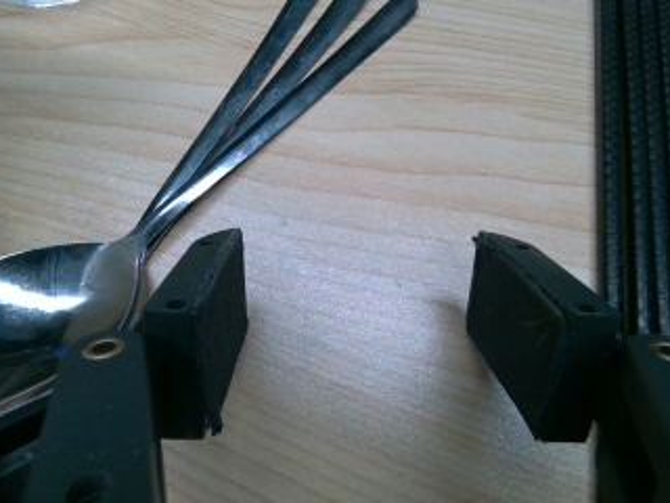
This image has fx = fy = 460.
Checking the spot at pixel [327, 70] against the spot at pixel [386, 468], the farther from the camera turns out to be the spot at pixel [327, 70].
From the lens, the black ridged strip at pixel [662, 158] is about 5.3in away.
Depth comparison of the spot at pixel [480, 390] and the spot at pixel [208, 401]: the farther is the spot at pixel [480, 390].
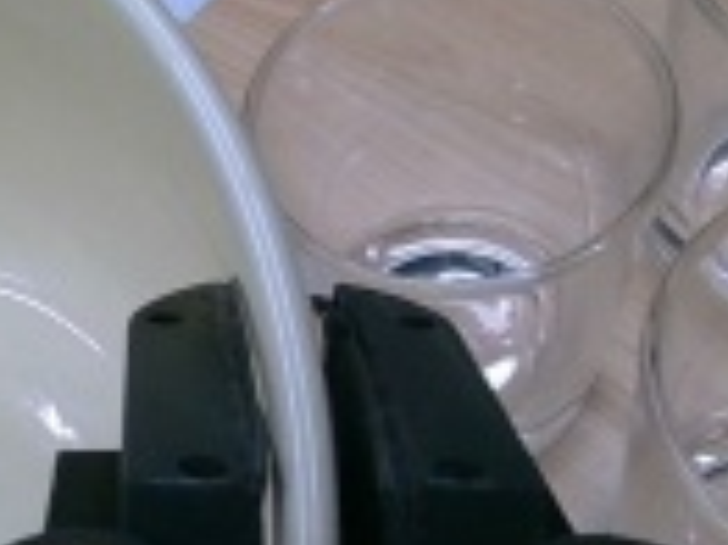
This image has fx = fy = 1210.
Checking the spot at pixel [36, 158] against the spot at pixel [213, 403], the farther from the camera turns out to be the spot at pixel [36, 158].
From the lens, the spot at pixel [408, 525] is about 3.0in away.
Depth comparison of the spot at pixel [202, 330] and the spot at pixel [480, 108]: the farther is the spot at pixel [480, 108].
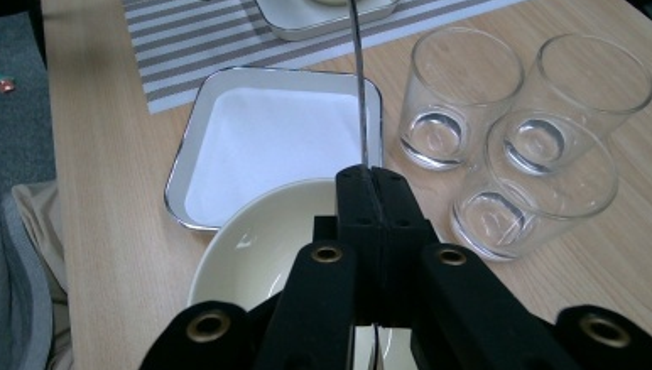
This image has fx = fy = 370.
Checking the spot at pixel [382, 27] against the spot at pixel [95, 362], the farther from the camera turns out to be the spot at pixel [382, 27].
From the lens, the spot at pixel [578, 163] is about 8.5in away.
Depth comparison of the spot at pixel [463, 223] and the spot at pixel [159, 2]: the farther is the spot at pixel [159, 2].
